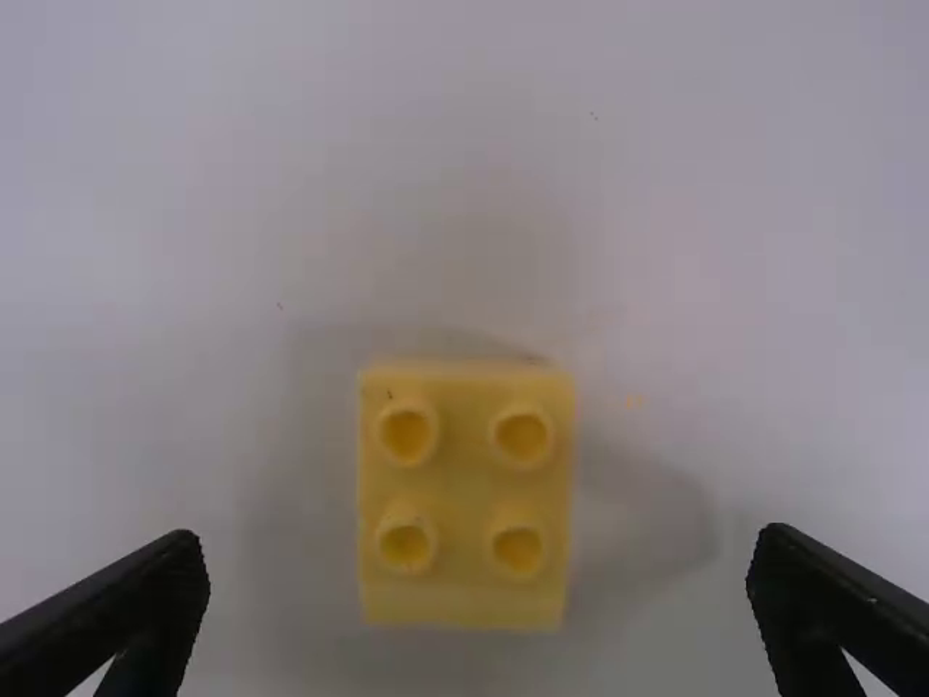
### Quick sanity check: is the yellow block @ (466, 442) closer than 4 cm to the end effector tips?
Yes

